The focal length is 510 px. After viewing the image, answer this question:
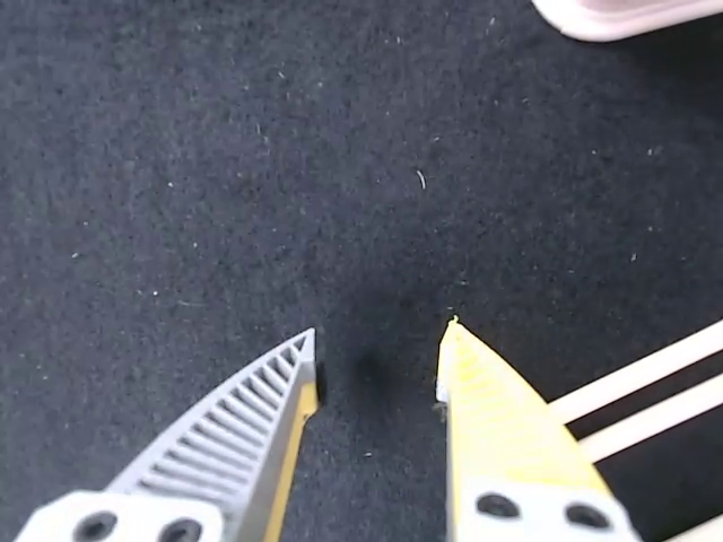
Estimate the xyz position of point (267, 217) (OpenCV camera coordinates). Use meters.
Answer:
(-0.026, -0.015, 0.141)

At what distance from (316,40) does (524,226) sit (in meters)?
0.07

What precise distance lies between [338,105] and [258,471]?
96 millimetres

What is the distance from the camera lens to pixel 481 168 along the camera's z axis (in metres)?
0.14

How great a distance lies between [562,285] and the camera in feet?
0.44

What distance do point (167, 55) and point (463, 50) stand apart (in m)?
0.08

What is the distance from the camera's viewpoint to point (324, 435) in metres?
0.14

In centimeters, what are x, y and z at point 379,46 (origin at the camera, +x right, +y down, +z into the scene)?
(0.5, -6.1, 13.8)

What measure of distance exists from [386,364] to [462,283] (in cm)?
3.0

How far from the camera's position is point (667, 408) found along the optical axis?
0.430 ft

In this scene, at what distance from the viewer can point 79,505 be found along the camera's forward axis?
0.07m

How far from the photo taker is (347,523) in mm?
139

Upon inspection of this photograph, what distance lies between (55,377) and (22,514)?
0.04 m

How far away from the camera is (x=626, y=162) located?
13.2 cm

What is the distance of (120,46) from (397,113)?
0.08 meters

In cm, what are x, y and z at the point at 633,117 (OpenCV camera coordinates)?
(7.0, -4.0, 13.2)

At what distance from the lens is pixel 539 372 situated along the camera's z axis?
134mm

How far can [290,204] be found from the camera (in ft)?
0.46
